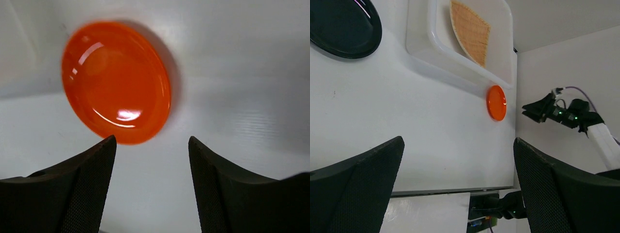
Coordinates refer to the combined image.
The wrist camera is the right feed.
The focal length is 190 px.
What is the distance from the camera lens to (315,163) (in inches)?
11.87

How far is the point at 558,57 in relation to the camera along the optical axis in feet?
3.087

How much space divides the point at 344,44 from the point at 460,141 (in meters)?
0.392

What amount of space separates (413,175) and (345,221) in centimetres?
39.0

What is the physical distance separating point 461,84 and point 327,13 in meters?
0.384

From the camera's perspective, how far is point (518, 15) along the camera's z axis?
808 mm

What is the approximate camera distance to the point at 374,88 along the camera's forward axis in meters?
0.387

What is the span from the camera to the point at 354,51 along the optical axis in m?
0.347

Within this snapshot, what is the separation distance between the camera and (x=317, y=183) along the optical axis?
0.205 feet

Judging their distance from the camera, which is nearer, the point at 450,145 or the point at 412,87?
the point at 412,87

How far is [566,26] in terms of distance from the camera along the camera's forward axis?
2.761ft

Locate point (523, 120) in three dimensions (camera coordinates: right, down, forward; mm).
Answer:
(301, 12, 971)

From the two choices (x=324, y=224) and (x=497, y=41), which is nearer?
(x=324, y=224)

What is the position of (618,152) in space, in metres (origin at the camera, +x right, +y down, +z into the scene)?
(0.454, 0.102, 0.556)

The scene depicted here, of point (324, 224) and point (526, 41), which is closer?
point (324, 224)

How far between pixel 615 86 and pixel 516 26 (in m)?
0.491

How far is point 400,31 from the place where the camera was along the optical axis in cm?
44.7
